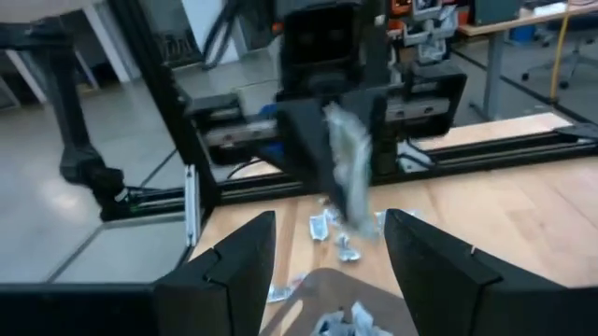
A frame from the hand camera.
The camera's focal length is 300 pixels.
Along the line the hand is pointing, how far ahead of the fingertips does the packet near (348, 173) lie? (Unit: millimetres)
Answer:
Around 62 millimetres
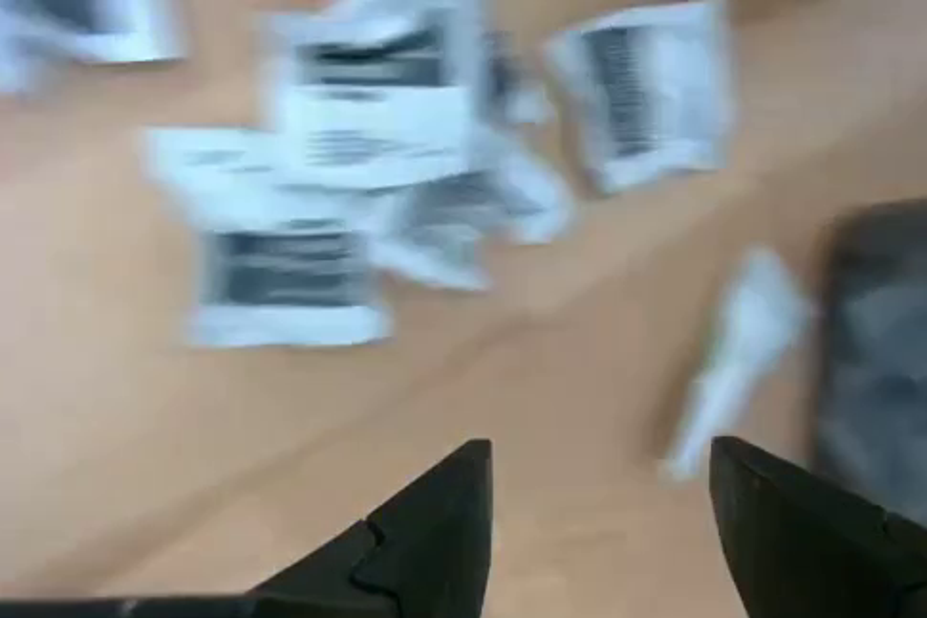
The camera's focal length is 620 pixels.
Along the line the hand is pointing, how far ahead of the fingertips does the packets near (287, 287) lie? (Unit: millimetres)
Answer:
Around 53 millimetres
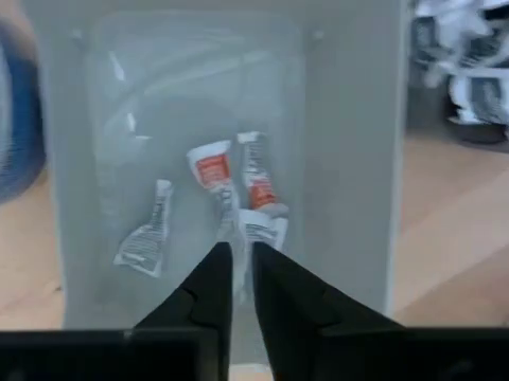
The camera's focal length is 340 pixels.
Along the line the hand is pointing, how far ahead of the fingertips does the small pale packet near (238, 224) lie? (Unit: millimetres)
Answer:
Around 85 millimetres
